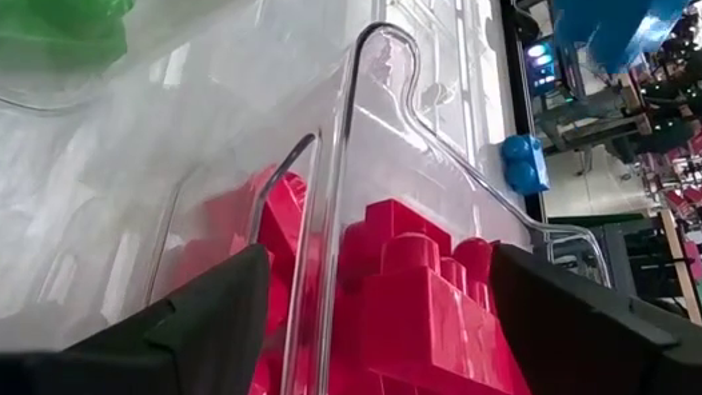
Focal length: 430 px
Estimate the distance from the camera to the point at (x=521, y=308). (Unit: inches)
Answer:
3.6 inches
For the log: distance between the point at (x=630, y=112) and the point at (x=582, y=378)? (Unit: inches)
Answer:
156.6 inches
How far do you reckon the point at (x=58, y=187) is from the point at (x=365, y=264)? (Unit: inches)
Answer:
4.9 inches
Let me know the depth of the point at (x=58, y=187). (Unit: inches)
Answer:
5.8 inches
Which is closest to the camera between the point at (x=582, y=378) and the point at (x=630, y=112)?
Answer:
the point at (x=582, y=378)
